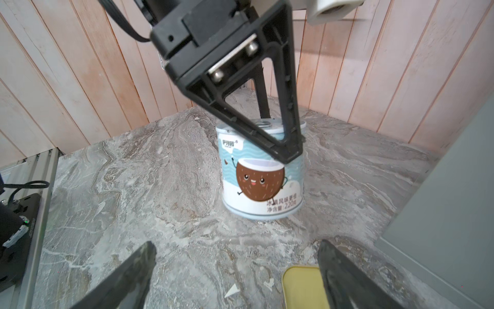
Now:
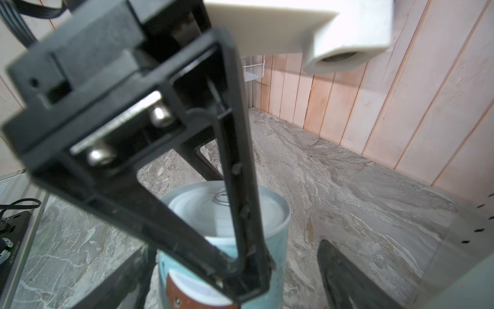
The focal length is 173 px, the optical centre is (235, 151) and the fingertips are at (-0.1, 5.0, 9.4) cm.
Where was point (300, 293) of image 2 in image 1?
[294, 232]
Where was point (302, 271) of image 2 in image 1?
[295, 216]
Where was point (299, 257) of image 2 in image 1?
[294, 206]
